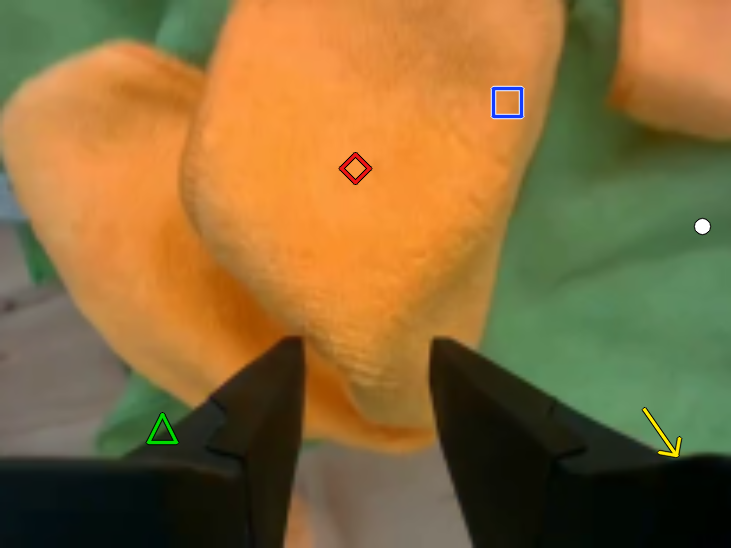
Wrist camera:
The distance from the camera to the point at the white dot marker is twenty centimetres.
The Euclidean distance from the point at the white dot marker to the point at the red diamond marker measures sixteen centimetres.
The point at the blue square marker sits thirteen centimetres from the camera.
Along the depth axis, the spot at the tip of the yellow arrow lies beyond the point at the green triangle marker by four centimetres.
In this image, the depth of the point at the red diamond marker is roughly twelve centimetres.
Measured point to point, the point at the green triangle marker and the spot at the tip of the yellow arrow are twenty-four centimetres apart.
